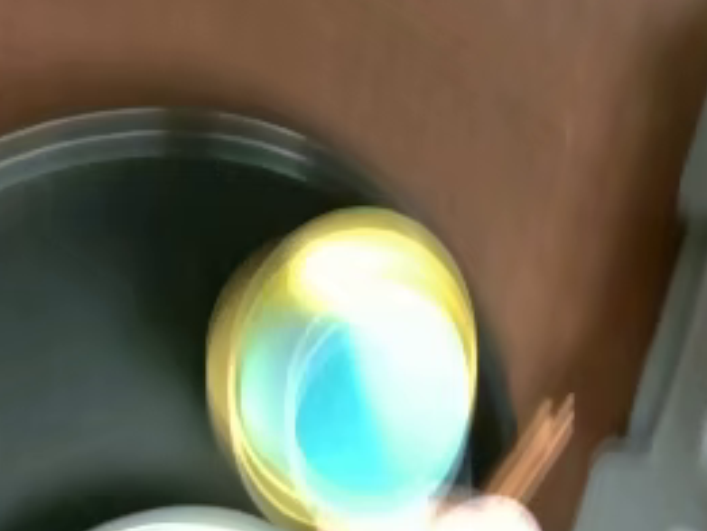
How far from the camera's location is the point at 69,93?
1.046ft

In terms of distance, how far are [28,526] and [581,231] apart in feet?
1.030

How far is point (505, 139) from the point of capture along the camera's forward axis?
44.6cm

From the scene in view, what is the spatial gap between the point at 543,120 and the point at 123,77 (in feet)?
0.740

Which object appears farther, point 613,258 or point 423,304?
point 613,258

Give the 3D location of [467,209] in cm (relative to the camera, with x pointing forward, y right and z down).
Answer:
(43.2, 5.4, -2.7)

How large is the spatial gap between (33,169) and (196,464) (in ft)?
0.432

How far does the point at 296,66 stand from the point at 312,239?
0.075 m

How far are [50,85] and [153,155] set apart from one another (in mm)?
45

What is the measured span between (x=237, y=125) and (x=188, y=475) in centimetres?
14.2

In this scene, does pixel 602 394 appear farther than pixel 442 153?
Yes

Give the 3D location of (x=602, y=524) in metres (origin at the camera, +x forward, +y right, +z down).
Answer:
(0.485, 0.136, 0.142)

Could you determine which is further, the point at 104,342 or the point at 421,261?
the point at 421,261

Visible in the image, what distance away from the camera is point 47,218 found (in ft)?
1.024

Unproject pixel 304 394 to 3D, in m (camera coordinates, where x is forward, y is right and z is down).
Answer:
(0.323, -0.018, 0.048)

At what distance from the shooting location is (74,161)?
1.046 feet

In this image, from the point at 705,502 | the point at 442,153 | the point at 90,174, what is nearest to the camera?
the point at 90,174

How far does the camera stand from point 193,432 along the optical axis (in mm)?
350

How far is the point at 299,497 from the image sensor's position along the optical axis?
13.57 inches

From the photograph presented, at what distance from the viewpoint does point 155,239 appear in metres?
0.337

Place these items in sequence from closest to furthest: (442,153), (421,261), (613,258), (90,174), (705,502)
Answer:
1. (90,174)
2. (421,261)
3. (442,153)
4. (705,502)
5. (613,258)

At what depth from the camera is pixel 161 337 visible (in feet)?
1.113

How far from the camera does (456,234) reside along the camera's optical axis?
16.87 inches
